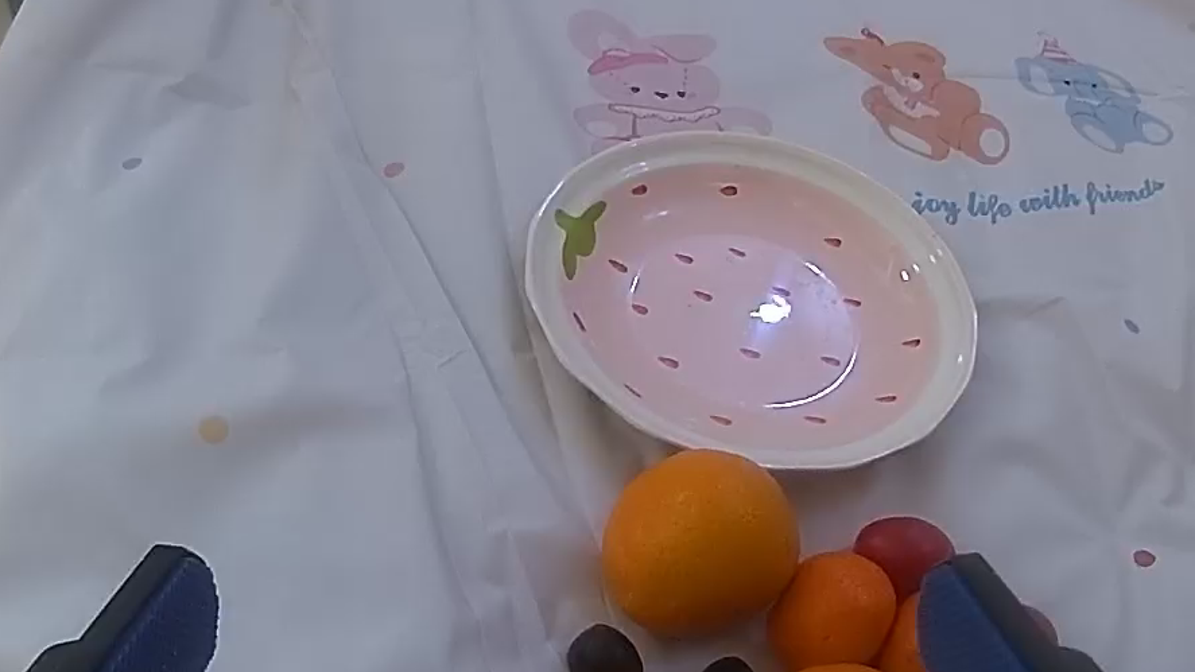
**Question:** How far off is the pink strawberry-patterned oval ceramic dish seen at x=749, y=298 from whoever took this picture?
Options: 373 millimetres | 188 millimetres
**Answer:** 373 millimetres

**Question:** How far off is the big orange seen at x=705, y=535 from whoever took this picture?
Options: 240 millimetres | 425 millimetres
**Answer:** 240 millimetres

**Question:** How far off is the white cloth seen at x=271, y=127 from whoever took this picture?
Options: 397 millimetres | 653 millimetres
**Answer:** 397 millimetres

**Question:** Can I get the width of the big orange seen at x=705, y=535?
Options: 93 millimetres | 137 millimetres | 202 millimetres | 63 millimetres
**Answer:** 63 millimetres

